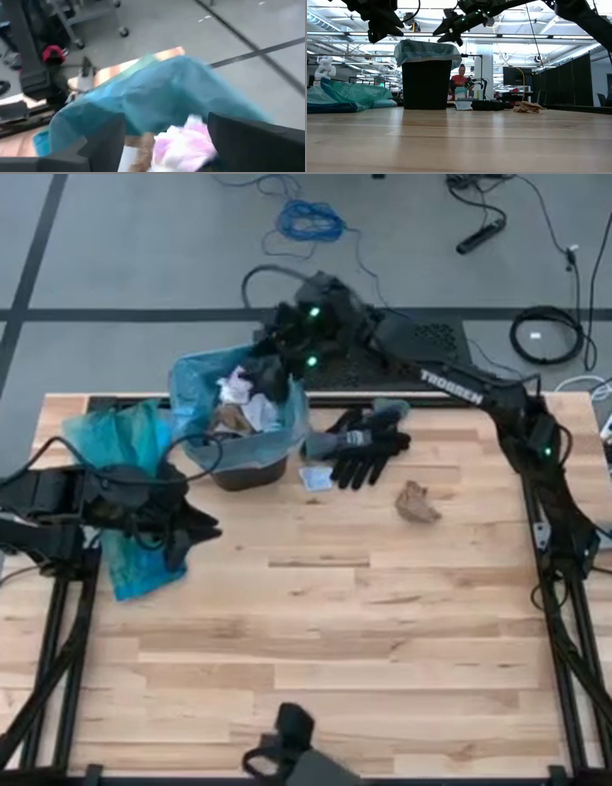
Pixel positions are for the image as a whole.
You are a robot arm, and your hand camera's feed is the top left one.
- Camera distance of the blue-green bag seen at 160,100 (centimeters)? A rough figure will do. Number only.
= 22
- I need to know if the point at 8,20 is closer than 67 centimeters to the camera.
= yes
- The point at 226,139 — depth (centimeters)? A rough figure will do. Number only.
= 9
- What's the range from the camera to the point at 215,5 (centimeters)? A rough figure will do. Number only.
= 250
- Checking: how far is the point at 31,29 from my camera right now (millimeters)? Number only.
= 440
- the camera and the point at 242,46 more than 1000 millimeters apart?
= yes
